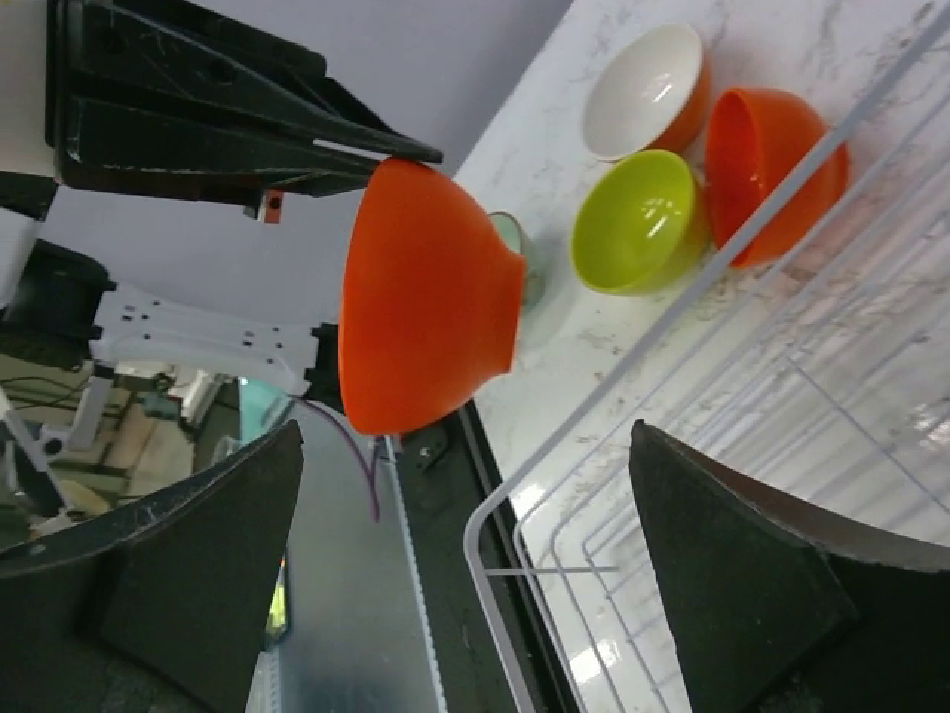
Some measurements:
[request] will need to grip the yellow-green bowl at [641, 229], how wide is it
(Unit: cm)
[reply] about 11.2 cm
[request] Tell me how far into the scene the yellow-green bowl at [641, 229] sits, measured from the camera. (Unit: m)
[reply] about 0.462 m
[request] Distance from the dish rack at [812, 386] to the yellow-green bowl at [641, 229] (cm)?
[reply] about 18.0 cm
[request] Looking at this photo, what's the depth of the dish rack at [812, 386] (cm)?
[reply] about 34.7 cm
